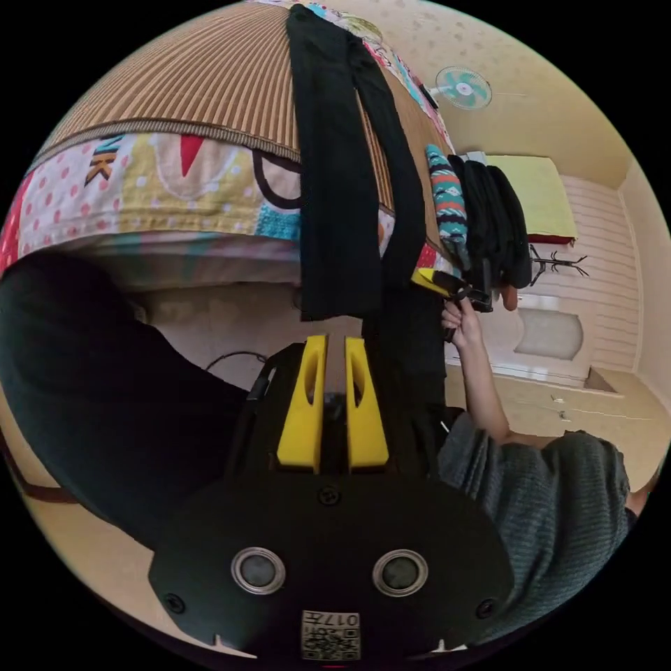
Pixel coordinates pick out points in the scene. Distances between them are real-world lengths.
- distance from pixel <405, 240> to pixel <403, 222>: 1.5 in
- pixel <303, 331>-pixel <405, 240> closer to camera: pixel <405, 240>
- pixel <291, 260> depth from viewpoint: 12.1 in
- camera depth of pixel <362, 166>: 9.1 in
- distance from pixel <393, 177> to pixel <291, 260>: 11.6 in
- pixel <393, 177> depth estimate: 12.9 in
